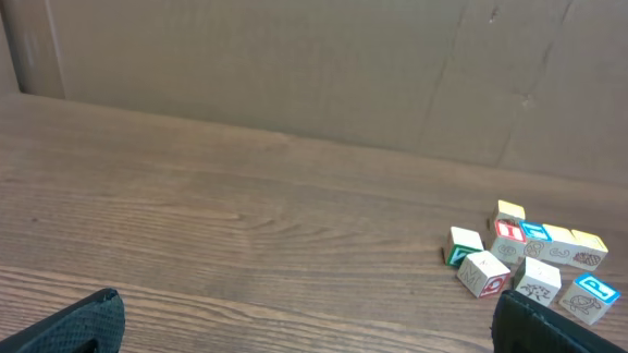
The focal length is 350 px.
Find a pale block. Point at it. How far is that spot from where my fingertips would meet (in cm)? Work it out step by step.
Where the fingertips would meet: at (299, 309), depth: about 9.5 cm
Pale block: at (465, 243), depth: about 36.3 cm
Ahead = object depth - fingertip depth = 36.3 - 9.5 = 26.8 cm
Right of the fingertips: about 16.8 cm
Down from the fingertips: about 2.7 cm
Total distance = sqrt(ahead^2 + right^2 + down^2) = sqrt(26.8^2 + 16.8^2 + 2.7^2) = 31.7 cm
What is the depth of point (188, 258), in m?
0.335
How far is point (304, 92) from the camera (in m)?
0.588
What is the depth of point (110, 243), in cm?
33.9
